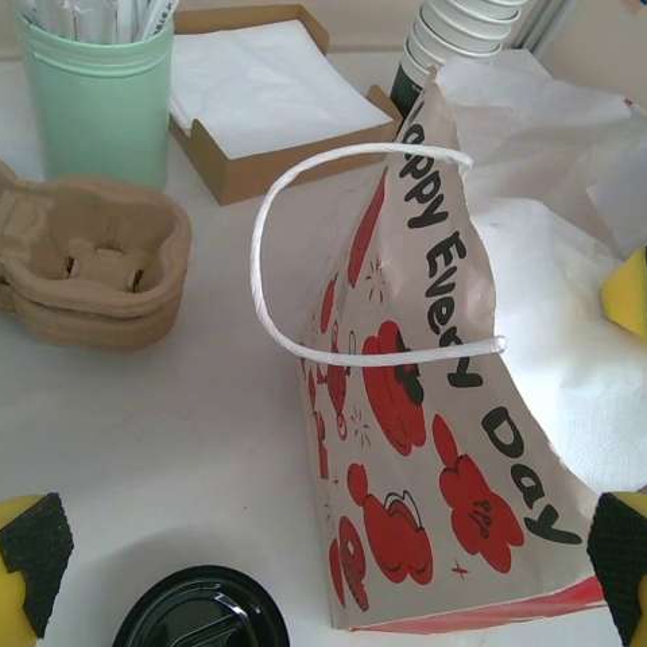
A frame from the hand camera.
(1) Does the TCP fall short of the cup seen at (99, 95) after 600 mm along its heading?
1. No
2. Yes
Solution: 1
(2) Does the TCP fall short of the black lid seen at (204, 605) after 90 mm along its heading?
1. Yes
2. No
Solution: 1
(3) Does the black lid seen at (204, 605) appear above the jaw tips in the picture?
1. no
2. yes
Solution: 1
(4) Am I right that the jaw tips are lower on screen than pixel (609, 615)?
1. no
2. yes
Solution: 1
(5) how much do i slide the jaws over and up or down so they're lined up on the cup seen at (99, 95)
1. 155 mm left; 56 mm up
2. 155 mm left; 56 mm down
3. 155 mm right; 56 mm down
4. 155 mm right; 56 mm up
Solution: 1
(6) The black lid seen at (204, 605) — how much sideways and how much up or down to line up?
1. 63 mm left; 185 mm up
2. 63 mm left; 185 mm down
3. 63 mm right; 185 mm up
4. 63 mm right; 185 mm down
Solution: 2
